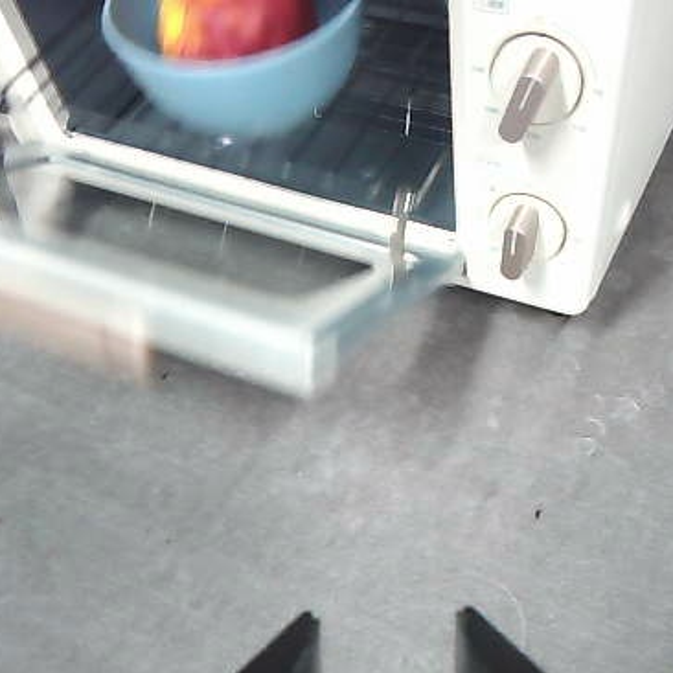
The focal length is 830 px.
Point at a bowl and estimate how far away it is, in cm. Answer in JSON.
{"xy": [252, 96], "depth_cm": 39.8}
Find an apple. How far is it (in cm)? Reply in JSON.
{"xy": [195, 28], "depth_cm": 38.9}
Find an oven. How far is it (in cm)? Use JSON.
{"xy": [486, 148], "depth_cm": 35.2}
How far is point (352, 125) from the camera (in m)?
0.445
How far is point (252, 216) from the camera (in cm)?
47.4
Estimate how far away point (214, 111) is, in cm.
40.9
